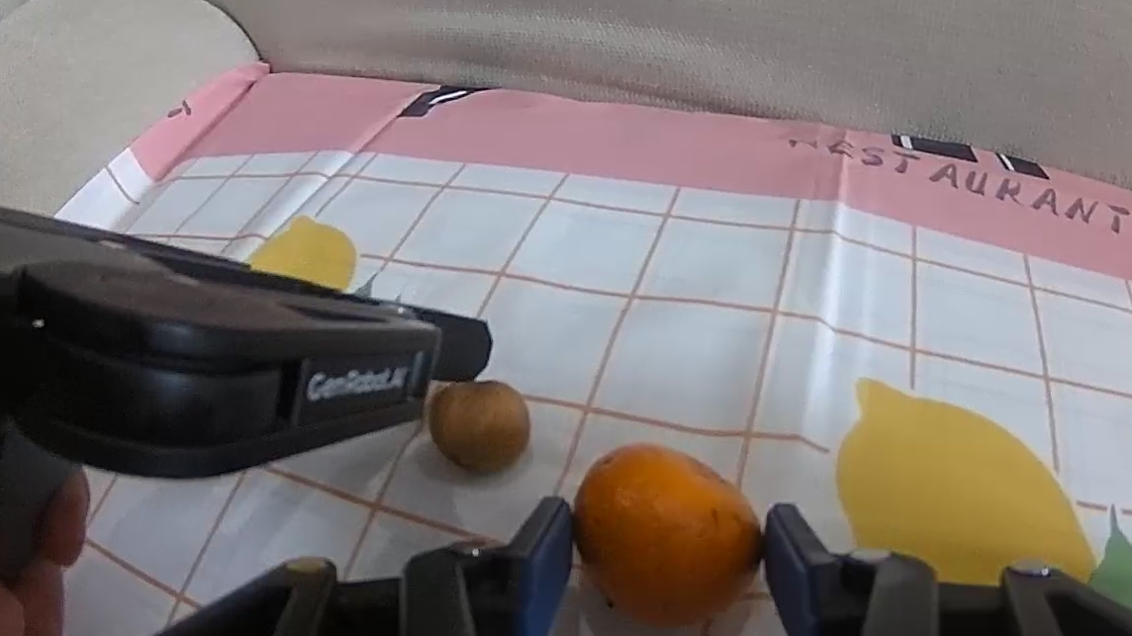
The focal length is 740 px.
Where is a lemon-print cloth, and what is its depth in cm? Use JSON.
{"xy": [979, 359], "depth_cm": 24.2}
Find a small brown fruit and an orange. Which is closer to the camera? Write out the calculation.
Small brown fruit: at (479, 426), depth ≈ 19.8 cm
Orange: at (666, 537), depth ≈ 13.3 cm
Depths: 13.3 < 19.8
Closer: orange
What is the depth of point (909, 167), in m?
0.324
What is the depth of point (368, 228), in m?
0.291
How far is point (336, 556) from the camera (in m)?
0.191
